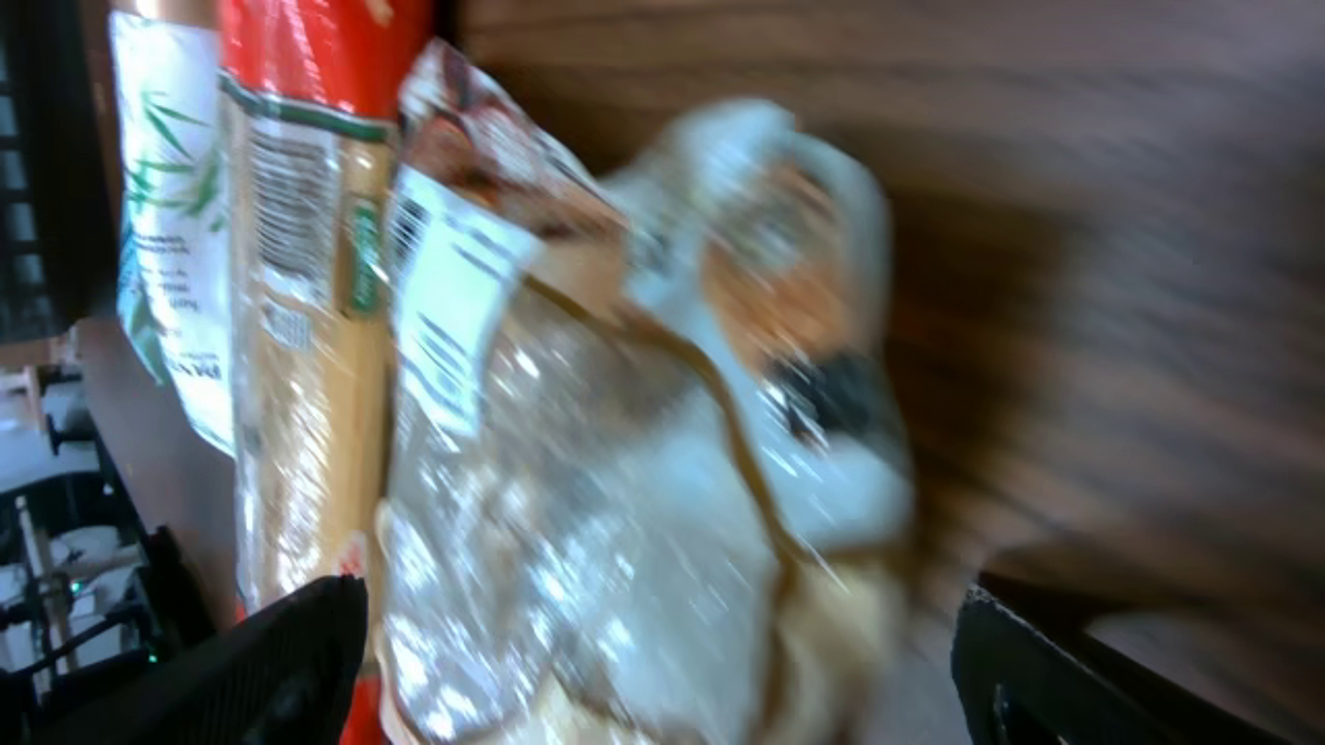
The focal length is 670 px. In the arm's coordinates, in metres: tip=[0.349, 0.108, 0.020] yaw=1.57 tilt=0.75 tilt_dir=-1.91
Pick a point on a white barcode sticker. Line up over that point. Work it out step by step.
White barcode sticker: pixel (470, 251)
Where the gripper would land: (691, 594)
Error right in the image: about -0.049 m
Error up in the image: about 0.050 m
Image right, in the arm's axes = (cos(yaw), sin(yaw)) = (cos(1.57), sin(1.57)) = (0.001, 1.000)
Image up, in the arm's axes = (-sin(yaw), cos(yaw)) = (-1.000, 0.001)
Move = error right * image right + error up * image up = -0.049 * (0.001, 1.000) + 0.050 * (-1.000, 0.001) = (-0.050, -0.049) m
Goal = tip + move = (0.349, 0.108) + (-0.050, -0.049) = (0.299, 0.059) m
Distance to move = sqrt((-0.050)^2 + (-0.049)^2) = 0.070 m
Lined up before the move (within 0.02 m)? 0.070 >= 0.02, so no
